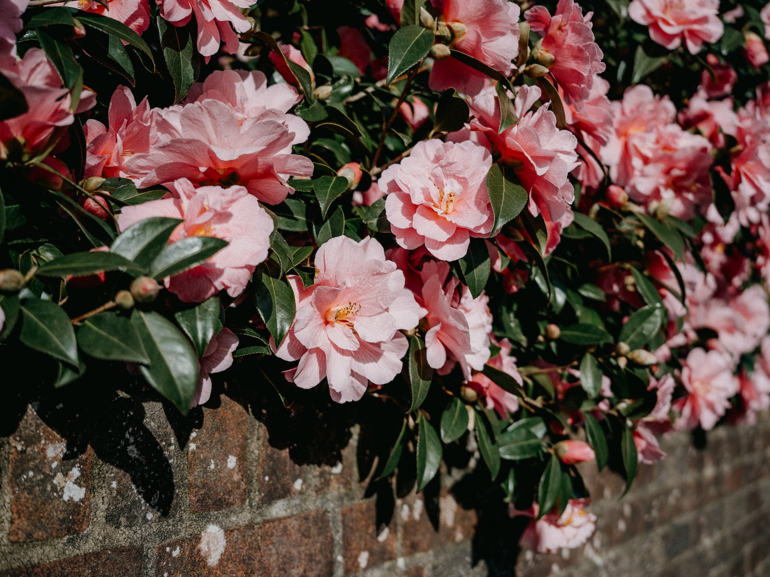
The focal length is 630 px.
Relative to the camera, the dark green glossy leaf at (167, 358) sits at a depth of 40.6 cm.
The Euclidean distance from the dark green glossy leaf at (167, 358) to the green leaf at (87, 264) measures 7.8 cm.
The photo places the pink camellia flower at (223, 152) at a depth of 44.9 cm.
Going straight from the pink camellia flower at (223, 152) to the red brick at (252, 549) covers 37.7 cm.
The camera is separated from the green leaf at (87, 264) by 40.2 cm.
The surface at (182, 173) is more remote from the camera than the surface at (65, 343) by 8.0 cm.
The front-to-back separation from the surface at (19, 154) back to the red brick at (252, 549) is 18.2 cm.
